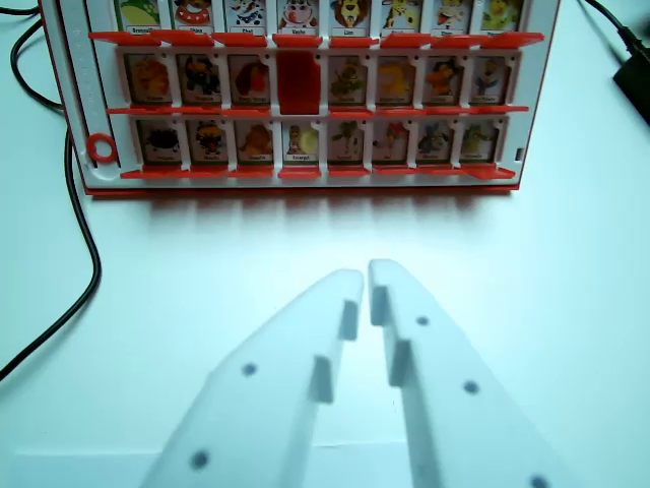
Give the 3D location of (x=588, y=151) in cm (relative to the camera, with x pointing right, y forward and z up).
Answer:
(21.3, 29.0, 6.7)

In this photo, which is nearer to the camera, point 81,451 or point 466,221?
point 81,451

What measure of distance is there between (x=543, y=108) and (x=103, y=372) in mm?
384

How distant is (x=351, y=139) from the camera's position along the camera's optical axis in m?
0.246

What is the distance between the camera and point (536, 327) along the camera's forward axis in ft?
0.750

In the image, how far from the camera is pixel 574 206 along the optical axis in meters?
0.268

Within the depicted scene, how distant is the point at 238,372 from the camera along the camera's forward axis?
0.064 m

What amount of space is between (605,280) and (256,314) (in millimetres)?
240

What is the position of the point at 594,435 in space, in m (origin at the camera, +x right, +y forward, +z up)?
(0.155, 0.203, -0.118)

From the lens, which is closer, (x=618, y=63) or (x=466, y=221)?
(x=466, y=221)

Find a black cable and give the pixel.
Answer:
(95, 266)

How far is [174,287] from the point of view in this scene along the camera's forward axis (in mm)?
227

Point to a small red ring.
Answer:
[102, 148]

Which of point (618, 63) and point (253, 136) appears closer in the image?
point (253, 136)

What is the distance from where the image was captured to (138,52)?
0.211m

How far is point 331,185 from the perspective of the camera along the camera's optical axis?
253 millimetres

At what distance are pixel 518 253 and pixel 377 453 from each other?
0.531ft

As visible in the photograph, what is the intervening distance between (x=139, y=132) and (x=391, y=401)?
0.233 meters

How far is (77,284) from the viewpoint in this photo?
0.224m
